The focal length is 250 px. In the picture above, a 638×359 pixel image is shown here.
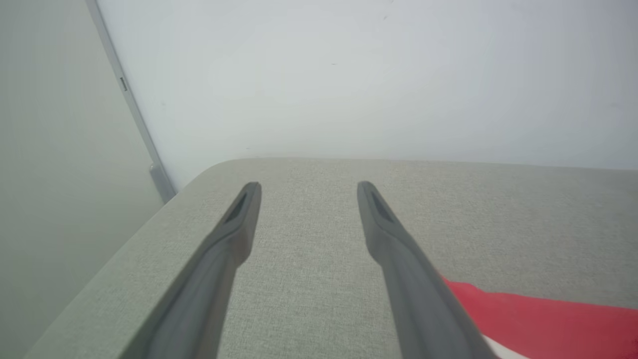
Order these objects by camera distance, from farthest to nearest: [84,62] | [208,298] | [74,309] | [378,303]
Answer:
[84,62] > [74,309] > [378,303] > [208,298]

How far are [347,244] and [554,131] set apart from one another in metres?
0.635

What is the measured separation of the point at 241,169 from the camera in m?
0.504

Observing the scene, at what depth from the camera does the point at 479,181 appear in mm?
399

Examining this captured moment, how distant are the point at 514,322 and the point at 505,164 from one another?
32.5 centimetres

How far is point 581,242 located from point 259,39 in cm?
68.4

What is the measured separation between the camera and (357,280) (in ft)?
0.850

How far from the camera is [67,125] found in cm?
55.1

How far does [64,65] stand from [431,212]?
0.829 meters

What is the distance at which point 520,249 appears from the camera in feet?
0.903

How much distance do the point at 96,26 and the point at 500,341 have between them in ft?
3.197

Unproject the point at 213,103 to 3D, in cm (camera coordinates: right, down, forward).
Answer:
(-30.6, -19.3, 69.9)

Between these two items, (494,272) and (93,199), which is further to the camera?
(93,199)

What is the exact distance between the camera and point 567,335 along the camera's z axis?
0.194 meters

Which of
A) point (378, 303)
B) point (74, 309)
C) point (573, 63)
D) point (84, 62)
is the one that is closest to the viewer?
point (378, 303)

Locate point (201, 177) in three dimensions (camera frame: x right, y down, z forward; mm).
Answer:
(-245, 14, 506)

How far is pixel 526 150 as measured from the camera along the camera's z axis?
2.007 feet

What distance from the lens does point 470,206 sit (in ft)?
1.132

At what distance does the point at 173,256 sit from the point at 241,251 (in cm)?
29.1

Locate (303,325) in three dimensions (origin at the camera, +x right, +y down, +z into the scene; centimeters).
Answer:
(-1.5, 14.5, 22.6)

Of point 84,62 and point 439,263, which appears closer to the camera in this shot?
point 439,263

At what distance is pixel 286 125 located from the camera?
69.2 centimetres

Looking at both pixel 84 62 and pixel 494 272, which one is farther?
pixel 84 62
